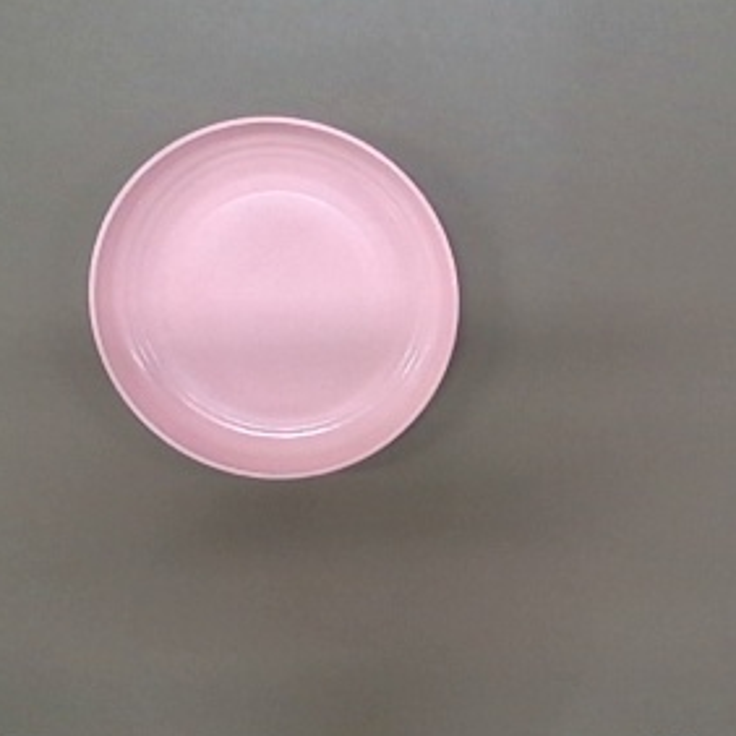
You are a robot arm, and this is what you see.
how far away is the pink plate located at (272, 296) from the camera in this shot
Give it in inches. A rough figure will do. ~22 inches
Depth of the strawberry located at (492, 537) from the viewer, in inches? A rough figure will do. I can't answer that: there isn't a strawberry in the photo.
